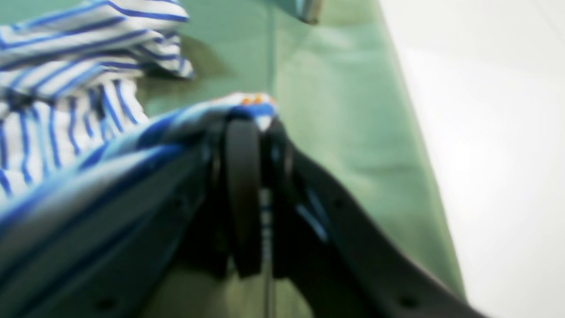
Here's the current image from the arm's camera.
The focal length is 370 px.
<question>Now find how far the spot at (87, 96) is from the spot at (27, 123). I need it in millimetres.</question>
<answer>Roughly 57 mm in a straight line.</answer>
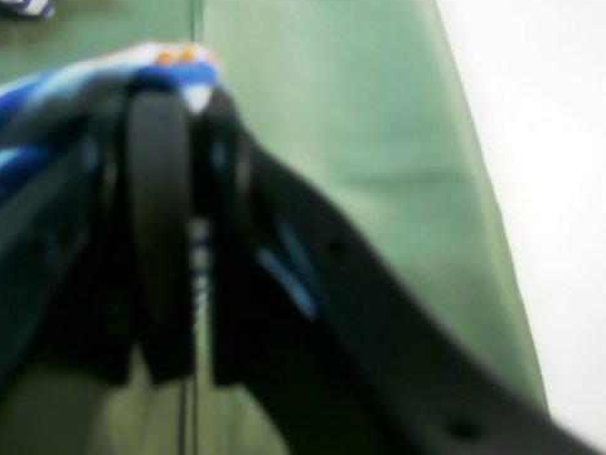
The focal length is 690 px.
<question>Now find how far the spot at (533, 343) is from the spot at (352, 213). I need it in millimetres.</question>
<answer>Roughly 103 mm in a straight line.</answer>
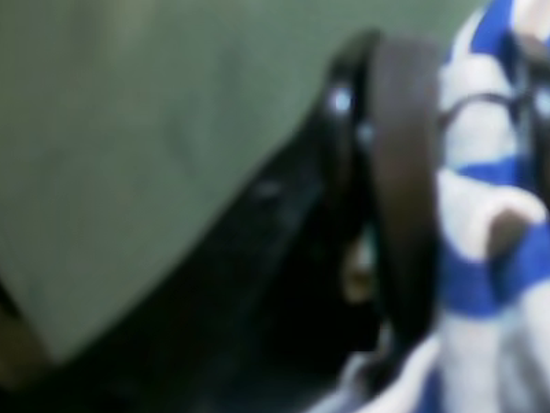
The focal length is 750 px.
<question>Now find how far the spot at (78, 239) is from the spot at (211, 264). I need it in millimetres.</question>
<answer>Roughly 215 mm in a straight line.</answer>
